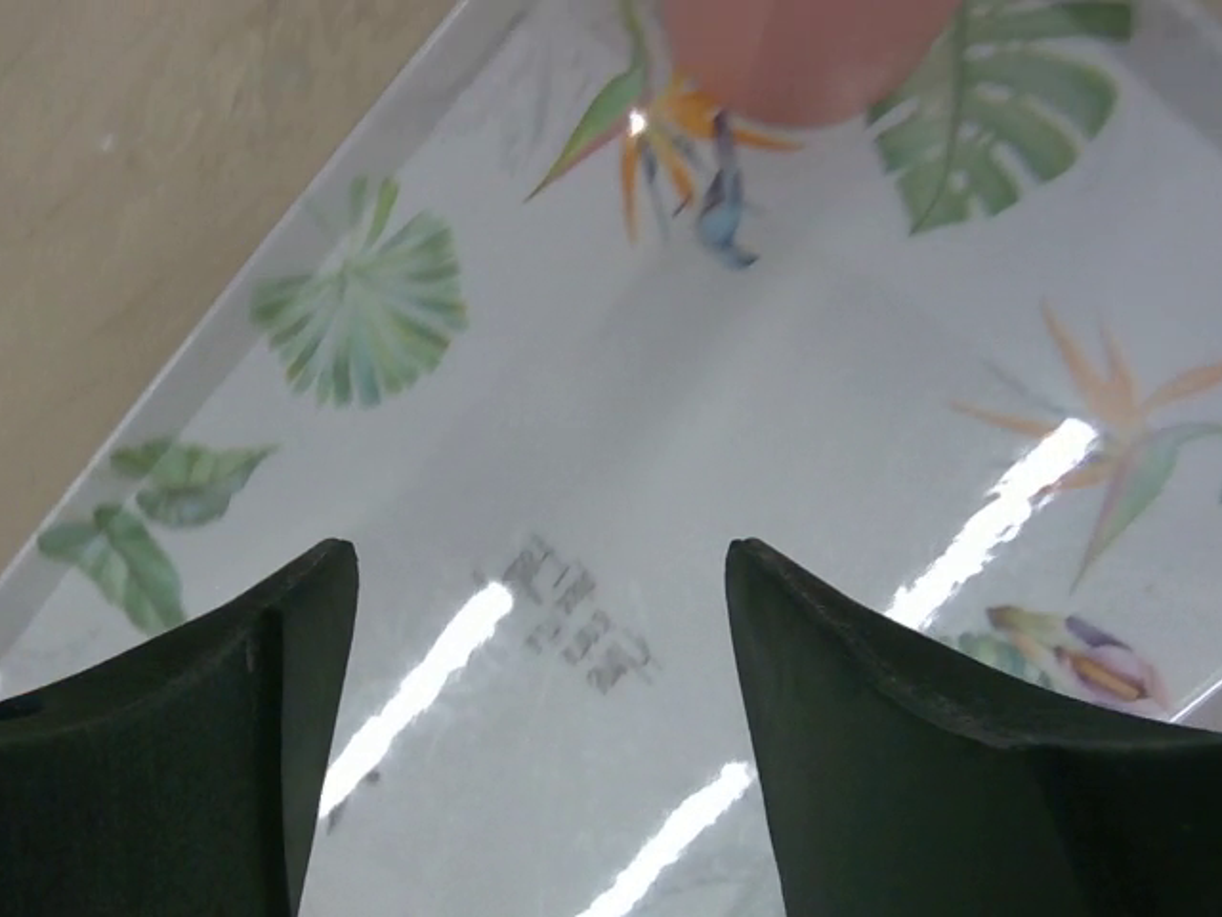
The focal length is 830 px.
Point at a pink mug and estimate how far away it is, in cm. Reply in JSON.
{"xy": [795, 62], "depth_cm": 22.1}
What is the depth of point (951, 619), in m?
0.244
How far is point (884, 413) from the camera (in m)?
0.241
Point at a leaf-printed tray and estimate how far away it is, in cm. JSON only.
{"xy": [621, 329], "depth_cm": 25.1}
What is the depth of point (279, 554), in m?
0.276
